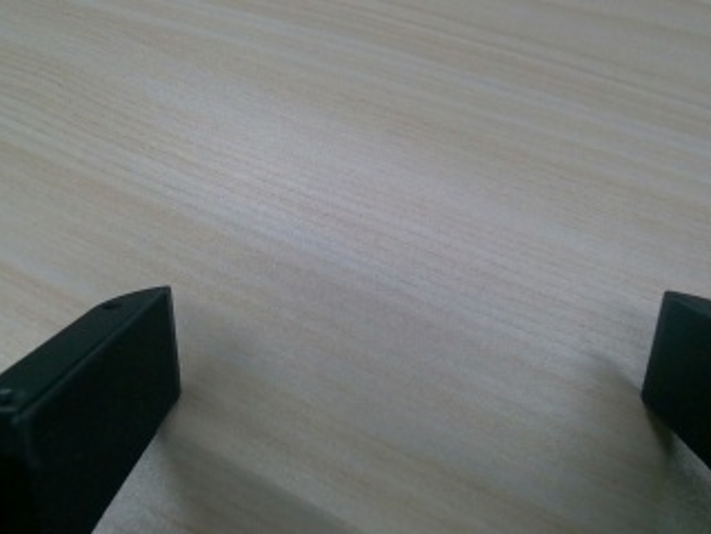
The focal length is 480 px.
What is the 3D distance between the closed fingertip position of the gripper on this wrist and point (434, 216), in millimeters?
20

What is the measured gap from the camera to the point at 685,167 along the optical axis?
12.0 centimetres

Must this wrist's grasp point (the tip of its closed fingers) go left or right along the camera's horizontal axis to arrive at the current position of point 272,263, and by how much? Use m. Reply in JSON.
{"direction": "left", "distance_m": 0.029}

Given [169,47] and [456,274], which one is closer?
[456,274]

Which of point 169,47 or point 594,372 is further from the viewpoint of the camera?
point 169,47

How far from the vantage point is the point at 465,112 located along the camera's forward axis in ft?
0.424

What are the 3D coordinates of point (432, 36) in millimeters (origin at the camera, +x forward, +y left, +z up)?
(143, -23, 69)

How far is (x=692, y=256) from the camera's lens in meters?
0.109

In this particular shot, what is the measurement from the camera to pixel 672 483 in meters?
0.088

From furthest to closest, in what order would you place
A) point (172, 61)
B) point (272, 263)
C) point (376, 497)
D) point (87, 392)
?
point (172, 61), point (272, 263), point (376, 497), point (87, 392)

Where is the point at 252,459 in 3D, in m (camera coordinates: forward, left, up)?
(0.091, 0.019, -0.036)

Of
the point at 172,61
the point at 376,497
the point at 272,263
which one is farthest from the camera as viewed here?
the point at 172,61

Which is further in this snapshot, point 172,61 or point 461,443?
point 172,61

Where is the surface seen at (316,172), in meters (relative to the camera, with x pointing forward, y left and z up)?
(0.121, 0.010, 0.024)

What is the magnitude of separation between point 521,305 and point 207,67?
108mm

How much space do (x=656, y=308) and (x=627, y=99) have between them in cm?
6.2

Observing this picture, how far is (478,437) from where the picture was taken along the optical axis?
92 millimetres

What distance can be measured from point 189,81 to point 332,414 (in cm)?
10.0

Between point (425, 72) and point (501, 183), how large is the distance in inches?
1.66

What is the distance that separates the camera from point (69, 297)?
107mm

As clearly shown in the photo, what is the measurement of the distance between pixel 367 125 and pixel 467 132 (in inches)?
1.04

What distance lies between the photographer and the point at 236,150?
124 millimetres

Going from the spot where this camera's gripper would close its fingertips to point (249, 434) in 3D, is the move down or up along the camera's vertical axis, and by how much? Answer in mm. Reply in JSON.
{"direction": "down", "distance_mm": 26}

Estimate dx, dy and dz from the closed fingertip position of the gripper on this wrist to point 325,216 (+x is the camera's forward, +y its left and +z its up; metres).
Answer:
(0.003, 0.017, 0.018)

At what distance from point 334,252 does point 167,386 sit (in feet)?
0.150

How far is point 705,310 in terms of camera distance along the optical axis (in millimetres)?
69

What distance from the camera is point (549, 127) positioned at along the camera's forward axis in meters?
0.127
